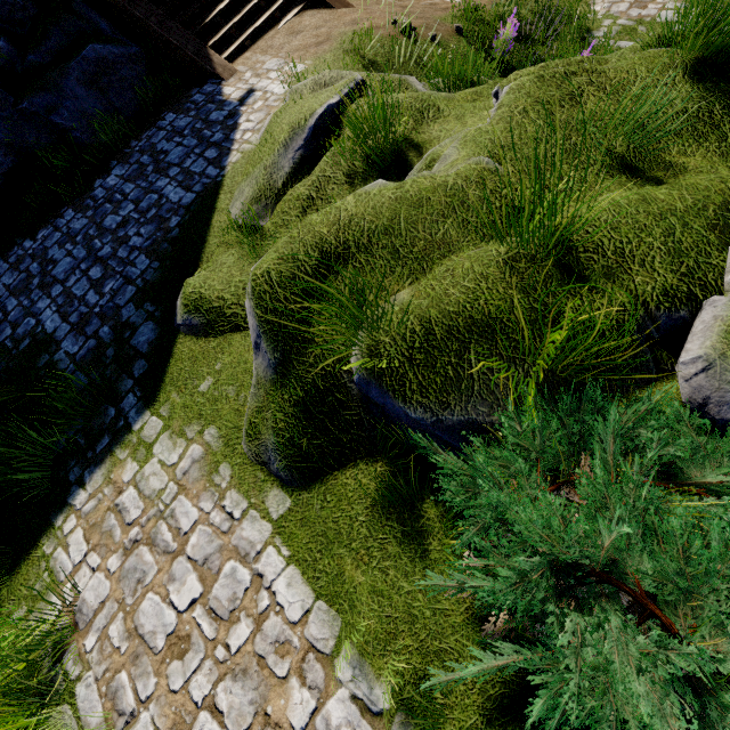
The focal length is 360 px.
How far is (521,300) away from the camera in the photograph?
261cm

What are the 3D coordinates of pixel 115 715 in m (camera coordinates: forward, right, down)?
(2.81, -1.92, 2.70)

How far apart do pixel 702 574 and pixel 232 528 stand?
313cm

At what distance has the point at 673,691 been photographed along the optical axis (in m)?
1.50

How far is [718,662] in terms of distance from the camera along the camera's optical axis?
1.57 meters

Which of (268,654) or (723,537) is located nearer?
(723,537)

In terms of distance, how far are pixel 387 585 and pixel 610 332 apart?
2.36 metres

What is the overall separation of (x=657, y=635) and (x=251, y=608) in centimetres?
258

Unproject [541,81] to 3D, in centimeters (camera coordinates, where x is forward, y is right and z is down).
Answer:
(364, 176, -282)

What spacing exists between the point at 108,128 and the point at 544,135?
8.42 meters

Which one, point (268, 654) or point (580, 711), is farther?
point (268, 654)

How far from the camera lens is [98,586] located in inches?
133

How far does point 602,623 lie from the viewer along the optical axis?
164 centimetres

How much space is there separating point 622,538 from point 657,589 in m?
0.38

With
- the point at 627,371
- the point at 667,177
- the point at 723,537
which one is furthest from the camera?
the point at 667,177

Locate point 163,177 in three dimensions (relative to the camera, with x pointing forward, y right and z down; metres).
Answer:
(6.43, -3.54, -3.30)

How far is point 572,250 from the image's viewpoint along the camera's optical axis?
9.23ft

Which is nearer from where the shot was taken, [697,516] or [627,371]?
[697,516]

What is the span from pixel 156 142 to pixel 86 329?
4.21 meters

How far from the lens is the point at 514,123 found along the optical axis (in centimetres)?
347

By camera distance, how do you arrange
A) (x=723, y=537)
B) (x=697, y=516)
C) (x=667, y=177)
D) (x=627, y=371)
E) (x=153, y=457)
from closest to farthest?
(x=723, y=537) < (x=697, y=516) < (x=627, y=371) < (x=667, y=177) < (x=153, y=457)

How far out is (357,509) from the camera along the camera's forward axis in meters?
2.89

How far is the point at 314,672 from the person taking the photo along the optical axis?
2500 millimetres
